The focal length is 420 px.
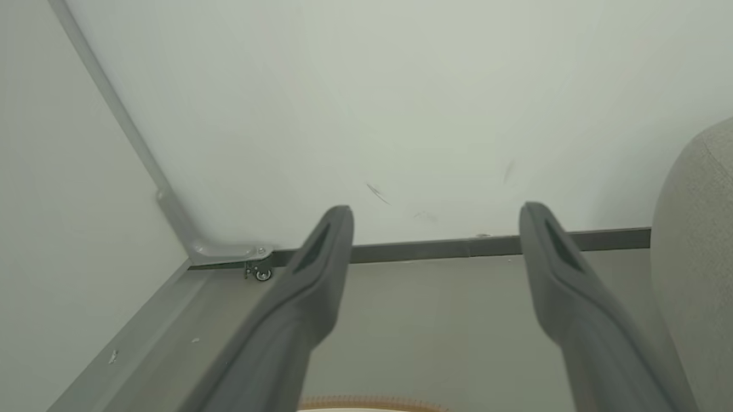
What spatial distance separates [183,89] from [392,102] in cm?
43.1

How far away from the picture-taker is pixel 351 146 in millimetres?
834

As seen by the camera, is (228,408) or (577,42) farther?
(577,42)

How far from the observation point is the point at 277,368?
0.073m

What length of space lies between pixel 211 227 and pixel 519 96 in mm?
783

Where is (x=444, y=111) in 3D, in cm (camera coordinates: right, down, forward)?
(13.8, -16.4, 73.6)

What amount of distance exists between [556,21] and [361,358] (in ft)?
2.080

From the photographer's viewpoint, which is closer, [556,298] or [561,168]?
[556,298]

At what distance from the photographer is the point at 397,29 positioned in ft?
2.270

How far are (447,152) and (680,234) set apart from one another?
428 millimetres

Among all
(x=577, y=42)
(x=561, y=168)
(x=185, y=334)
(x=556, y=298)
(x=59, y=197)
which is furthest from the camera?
(x=185, y=334)

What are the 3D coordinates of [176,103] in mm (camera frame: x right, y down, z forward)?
(-382, -207, 914)

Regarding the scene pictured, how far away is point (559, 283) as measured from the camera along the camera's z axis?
0.263 feet

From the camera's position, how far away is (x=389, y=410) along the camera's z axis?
0.476 meters

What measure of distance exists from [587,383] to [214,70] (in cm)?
88.9

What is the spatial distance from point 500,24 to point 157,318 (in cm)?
91.0

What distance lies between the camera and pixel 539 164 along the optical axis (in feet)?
2.386

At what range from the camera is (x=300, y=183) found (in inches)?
36.31

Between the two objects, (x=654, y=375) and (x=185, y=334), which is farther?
(x=185, y=334)

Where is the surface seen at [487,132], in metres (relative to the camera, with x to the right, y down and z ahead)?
(0.213, -0.129, 0.728)

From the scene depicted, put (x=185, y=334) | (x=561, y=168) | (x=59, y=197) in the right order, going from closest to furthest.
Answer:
1. (x=561, y=168)
2. (x=59, y=197)
3. (x=185, y=334)

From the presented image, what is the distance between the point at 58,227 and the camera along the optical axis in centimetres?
80.8

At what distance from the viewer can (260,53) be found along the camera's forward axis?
2.611 ft
